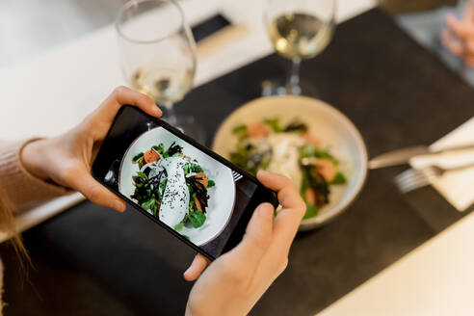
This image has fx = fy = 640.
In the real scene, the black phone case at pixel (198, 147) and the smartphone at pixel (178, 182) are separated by 3 cm, point to point.
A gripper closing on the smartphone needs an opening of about 7 cm.
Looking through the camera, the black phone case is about 48 cm away.
